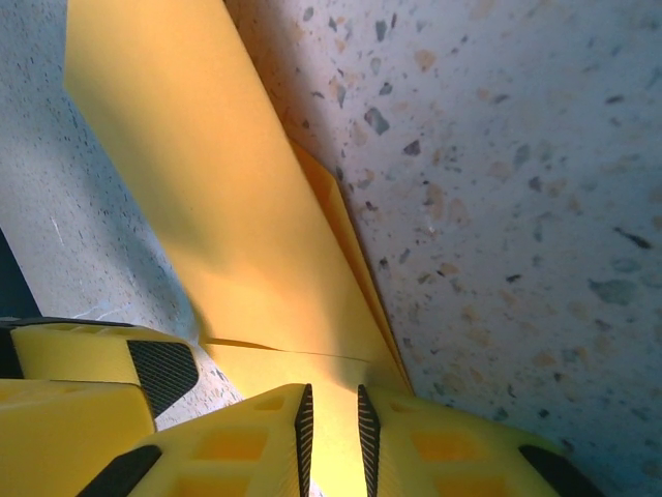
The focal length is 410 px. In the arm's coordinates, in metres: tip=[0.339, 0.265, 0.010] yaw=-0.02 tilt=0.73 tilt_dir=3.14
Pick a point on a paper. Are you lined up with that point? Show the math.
Paper: at (161, 80)
Spot straight below the gripper: (349, 393)
Offset right in the picture ≈ -0.060 m
Offset up in the picture ≈ 0.067 m
Picture right, in the arm's axes = (cos(yaw), sin(yaw)) = (cos(-0.02), sin(-0.02)) = (1.000, -0.020)
Picture up, in the arm's axes = (-sin(yaw), cos(yaw)) = (0.020, 1.000)
Move = offset right × picture right + offset up × picture up = -0.060 × (1.000, -0.020) + 0.067 × (0.020, 1.000) = (-0.059, 0.068) m
Target = tip + move = (0.339, 0.265) + (-0.059, 0.068) = (0.280, 0.333) m
Distance to move = √((-0.059)² + 0.068²) = 0.090 m
Lined up (within 0.02 m)? 0.090 ≥ 0.02, so no
